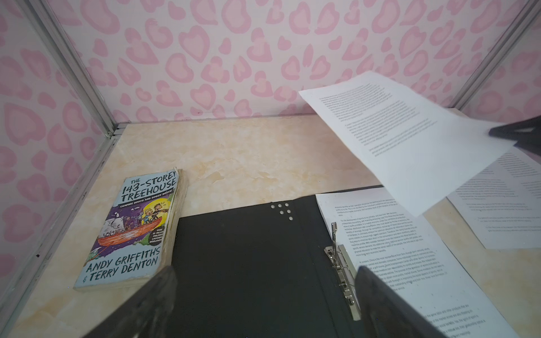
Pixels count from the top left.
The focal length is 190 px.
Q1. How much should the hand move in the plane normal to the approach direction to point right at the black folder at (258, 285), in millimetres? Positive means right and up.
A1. (-6, -197)

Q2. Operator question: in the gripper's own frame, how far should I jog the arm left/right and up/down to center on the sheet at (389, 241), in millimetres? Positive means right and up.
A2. (234, -179)

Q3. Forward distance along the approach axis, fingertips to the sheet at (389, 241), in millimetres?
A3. 190

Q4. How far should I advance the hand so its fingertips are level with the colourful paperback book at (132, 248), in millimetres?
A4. 157

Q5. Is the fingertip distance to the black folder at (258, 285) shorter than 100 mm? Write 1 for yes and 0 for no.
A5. 0

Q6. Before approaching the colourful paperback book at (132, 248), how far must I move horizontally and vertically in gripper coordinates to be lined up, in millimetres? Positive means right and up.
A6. (-205, -153)

